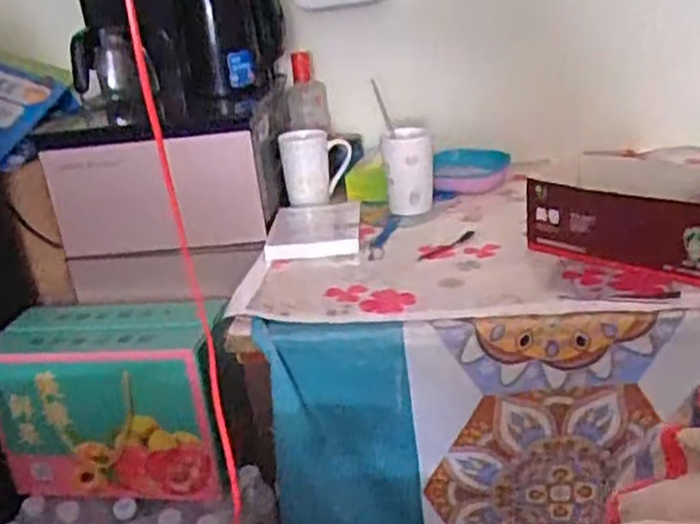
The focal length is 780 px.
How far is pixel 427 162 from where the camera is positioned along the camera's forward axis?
3.651 ft

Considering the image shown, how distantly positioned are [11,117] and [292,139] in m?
0.44

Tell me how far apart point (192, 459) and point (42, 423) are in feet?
0.70

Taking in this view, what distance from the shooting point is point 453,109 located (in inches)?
55.75

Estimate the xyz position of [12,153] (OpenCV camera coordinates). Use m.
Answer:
(-0.511, -0.164, 1.162)

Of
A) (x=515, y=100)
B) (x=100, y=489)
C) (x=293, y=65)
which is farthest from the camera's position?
(x=515, y=100)

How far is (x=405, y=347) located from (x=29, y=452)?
581mm

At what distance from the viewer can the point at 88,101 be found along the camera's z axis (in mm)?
1216

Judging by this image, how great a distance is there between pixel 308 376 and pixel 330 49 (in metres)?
0.58

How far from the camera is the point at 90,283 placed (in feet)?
3.71

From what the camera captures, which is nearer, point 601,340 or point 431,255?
point 601,340

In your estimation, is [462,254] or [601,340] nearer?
[601,340]

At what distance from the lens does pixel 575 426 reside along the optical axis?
844 millimetres

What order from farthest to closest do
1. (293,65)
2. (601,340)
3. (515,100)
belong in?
(515,100)
(293,65)
(601,340)

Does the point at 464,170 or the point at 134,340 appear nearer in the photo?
the point at 134,340

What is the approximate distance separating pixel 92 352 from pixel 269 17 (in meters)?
0.54

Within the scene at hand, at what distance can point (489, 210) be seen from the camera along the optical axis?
1.16 m

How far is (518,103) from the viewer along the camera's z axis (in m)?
1.39

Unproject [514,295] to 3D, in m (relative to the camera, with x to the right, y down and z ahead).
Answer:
(0.183, 0.038, 0.866)

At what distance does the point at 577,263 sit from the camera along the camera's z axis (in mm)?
914

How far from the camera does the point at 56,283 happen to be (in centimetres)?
113.6

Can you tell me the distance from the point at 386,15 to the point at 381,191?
0.28m

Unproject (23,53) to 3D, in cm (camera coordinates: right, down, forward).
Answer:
(-53.4, -34.2, 126.1)
